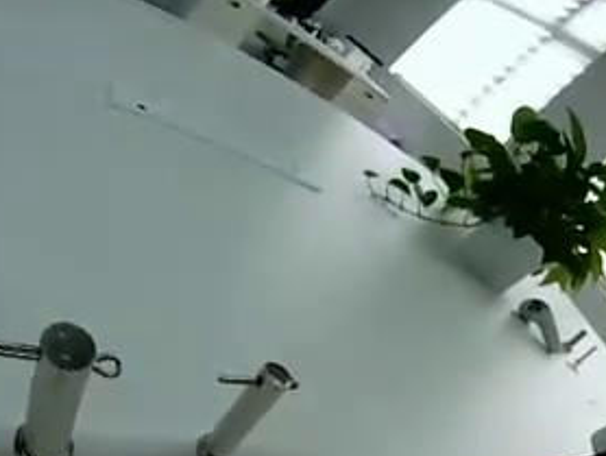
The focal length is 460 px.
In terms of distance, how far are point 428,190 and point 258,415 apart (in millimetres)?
653

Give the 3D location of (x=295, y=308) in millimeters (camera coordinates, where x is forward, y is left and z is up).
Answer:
(351, 6, -61)

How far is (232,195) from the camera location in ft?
1.434

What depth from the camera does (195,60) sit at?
2.438ft

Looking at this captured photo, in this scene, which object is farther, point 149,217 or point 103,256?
point 149,217

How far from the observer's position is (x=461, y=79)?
353.1 cm

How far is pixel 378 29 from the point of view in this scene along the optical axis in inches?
177.19

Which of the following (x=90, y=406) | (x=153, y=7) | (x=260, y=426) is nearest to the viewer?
(x=90, y=406)

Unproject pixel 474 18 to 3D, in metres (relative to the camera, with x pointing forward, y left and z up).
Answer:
(3.663, -1.361, 1.968)

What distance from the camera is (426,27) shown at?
4.034 metres

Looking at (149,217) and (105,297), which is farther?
(149,217)

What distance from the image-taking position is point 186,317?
26.9 cm

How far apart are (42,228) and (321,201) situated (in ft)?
1.225

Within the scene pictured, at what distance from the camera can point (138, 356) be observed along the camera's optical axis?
0.223 meters

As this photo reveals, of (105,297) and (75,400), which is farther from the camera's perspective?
(105,297)

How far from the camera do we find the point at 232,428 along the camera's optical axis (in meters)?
0.188

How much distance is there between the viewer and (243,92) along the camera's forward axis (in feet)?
2.463

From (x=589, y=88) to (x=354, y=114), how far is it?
1.657m

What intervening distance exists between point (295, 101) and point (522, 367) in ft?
2.252

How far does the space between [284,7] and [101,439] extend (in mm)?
3660

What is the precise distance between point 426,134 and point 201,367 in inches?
137.14

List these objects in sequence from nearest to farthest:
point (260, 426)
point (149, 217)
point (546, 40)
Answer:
1. point (260, 426)
2. point (149, 217)
3. point (546, 40)

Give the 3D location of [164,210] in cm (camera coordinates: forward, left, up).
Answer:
(34.5, 10.6, 1.8)
